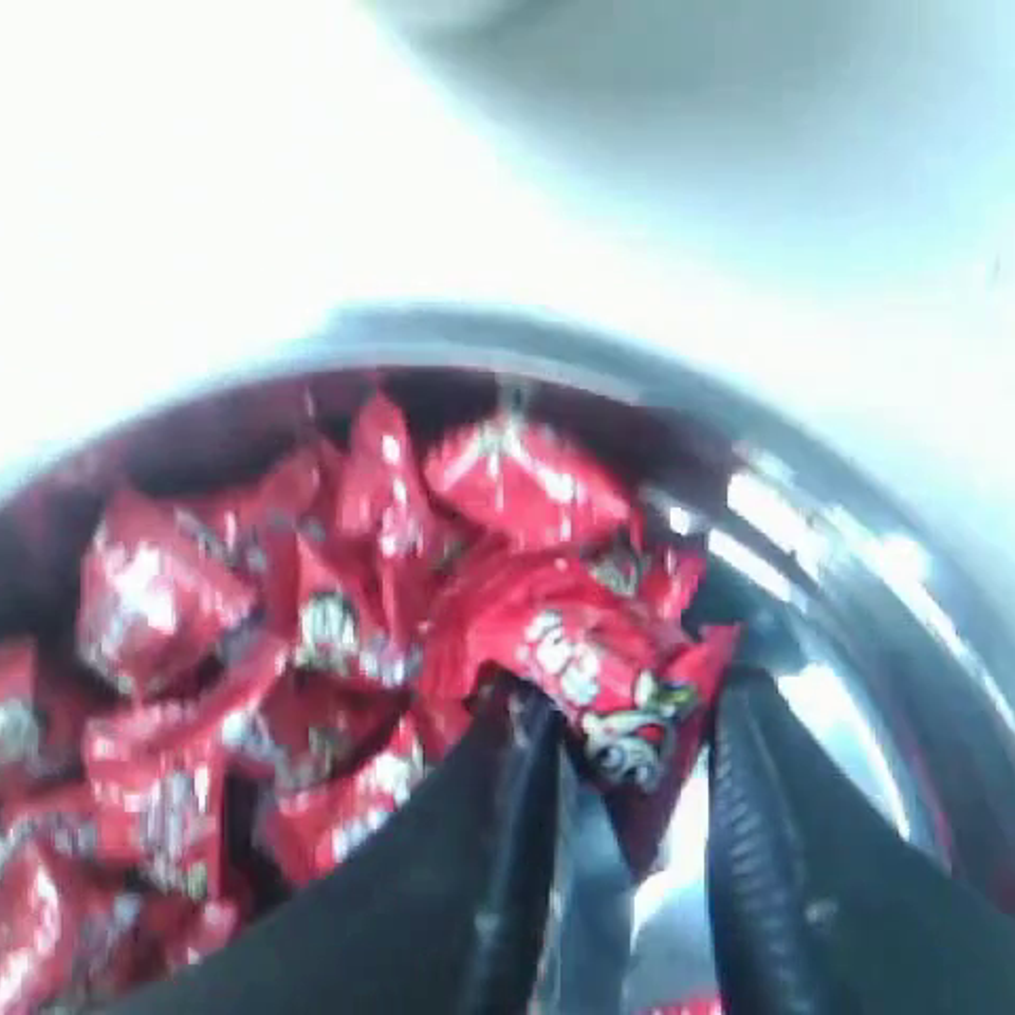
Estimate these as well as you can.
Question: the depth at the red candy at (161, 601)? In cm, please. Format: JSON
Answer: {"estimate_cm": 18.3}

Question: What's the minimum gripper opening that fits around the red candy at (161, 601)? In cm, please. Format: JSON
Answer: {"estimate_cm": 2.7}

